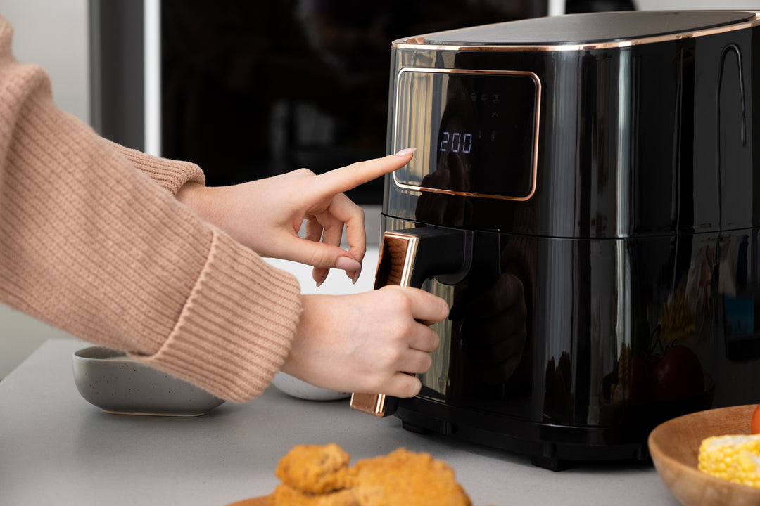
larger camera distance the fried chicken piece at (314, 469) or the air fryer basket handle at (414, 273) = The air fryer basket handle.
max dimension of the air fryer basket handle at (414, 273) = 14.4 centimetres.
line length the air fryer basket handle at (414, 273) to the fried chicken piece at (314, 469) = 18.2 centimetres.
